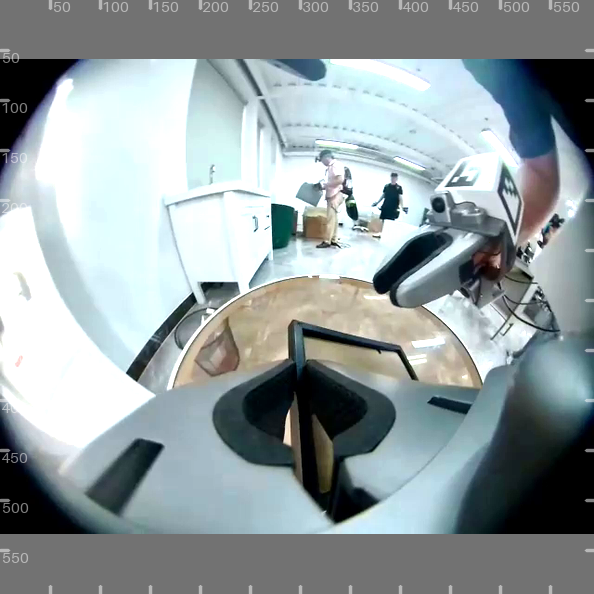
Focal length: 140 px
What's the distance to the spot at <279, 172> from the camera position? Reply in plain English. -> The distance between the lens and the spot at <279, 172> is 357 cm.
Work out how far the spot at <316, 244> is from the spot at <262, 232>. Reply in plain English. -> The distance from the spot at <316, 244> to the spot at <262, 232> is 150 cm.
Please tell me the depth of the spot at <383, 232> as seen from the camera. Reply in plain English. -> Relative to the camera, the spot at <383, 232> sits at a depth of 293 cm.
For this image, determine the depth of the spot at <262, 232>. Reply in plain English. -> Seen from the camera, the spot at <262, 232> lies at a depth of 124 cm.
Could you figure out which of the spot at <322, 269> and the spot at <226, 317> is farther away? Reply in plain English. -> Comparing how far the spot at <322, 269> and the spot at <226, 317> are from the camera, the farther is the spot at <322, 269>.
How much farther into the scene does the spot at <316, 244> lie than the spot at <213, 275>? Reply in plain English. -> The camera's distance to the spot at <316, 244> is greater than its distance to the spot at <213, 275> by 161 cm.
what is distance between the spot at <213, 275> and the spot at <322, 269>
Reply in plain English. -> In the real scene, the spot at <213, 275> and the spot at <322, 269> are separated by 117 cm, point to point.
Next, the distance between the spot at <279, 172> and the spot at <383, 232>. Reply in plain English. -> From the spot at <279, 172> to the spot at <383, 232> it is 358 cm.
